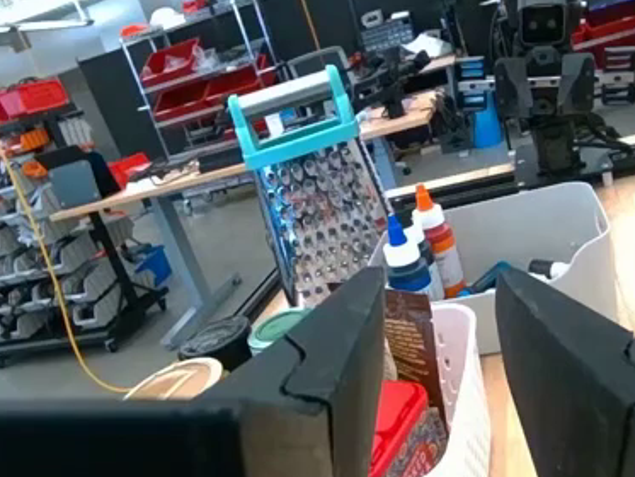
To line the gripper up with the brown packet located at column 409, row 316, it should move 2 millimetres left and 104 millimetres down.
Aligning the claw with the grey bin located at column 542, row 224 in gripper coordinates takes 131 millimetres right and 144 millimetres down.
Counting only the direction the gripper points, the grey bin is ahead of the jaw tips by 390 millimetres.
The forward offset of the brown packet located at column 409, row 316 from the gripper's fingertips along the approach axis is 161 millimetres.
